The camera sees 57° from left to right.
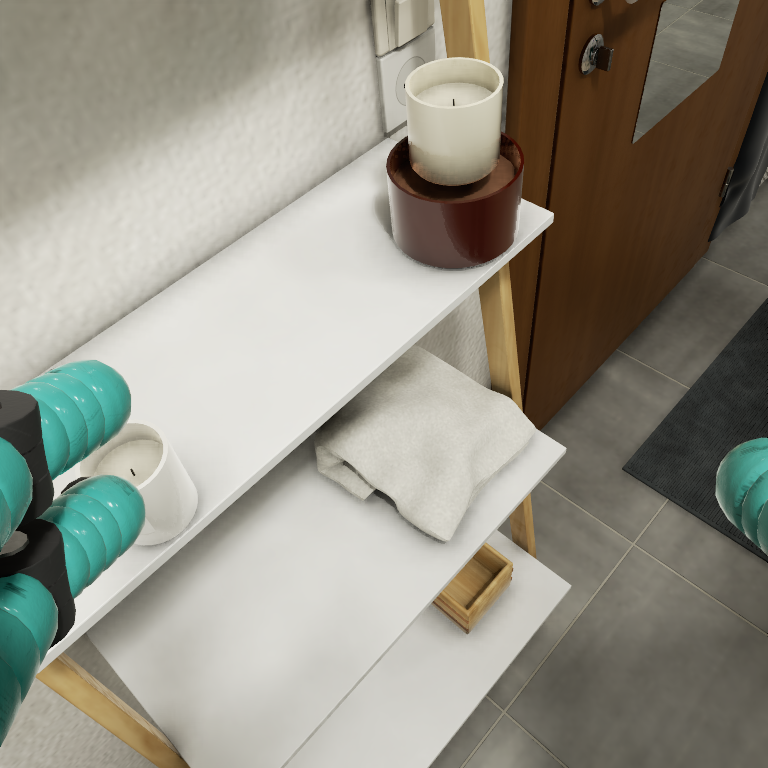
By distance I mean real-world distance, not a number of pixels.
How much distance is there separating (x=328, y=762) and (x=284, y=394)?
2.382ft

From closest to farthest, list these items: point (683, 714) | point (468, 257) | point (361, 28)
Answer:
1. point (468, 257)
2. point (361, 28)
3. point (683, 714)

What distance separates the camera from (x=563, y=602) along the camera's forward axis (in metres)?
1.448

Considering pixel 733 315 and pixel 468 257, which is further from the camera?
pixel 733 315

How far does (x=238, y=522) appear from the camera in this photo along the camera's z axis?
889mm

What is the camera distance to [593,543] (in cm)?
152.2

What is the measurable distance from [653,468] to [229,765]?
3.958 ft

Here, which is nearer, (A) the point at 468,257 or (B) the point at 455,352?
(A) the point at 468,257

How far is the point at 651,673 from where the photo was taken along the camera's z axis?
4.424 ft

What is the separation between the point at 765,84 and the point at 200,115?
1537mm

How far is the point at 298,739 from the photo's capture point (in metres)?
0.725

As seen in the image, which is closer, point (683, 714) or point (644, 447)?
point (683, 714)

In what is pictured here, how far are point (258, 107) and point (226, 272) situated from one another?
0.151 meters

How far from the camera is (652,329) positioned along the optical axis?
1885 mm

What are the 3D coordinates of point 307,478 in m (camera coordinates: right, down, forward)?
(-0.101, 0.124, 0.920)

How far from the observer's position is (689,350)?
6.002 feet

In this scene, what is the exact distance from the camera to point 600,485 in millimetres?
1608

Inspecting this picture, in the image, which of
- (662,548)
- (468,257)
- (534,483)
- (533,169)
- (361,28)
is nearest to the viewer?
(468,257)

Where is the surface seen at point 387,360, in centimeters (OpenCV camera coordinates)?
(0.3, -1.9, 57.8)

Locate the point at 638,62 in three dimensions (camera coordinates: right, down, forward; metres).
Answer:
(0.393, -0.496, 1.080)

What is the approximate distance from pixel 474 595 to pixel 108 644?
1.940 ft

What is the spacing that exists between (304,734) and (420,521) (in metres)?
0.259

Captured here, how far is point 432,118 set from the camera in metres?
0.543
